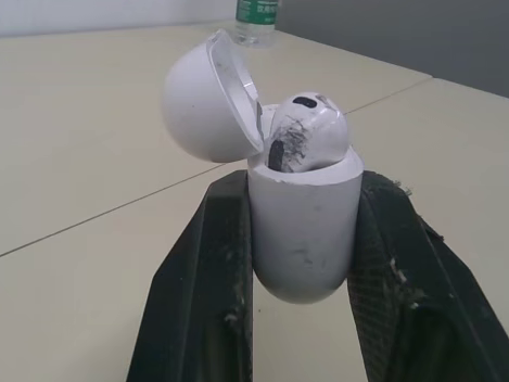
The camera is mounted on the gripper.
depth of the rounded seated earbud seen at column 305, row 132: 69 mm
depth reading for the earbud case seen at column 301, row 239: 72 mm
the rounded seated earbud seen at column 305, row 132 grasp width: 13 mm
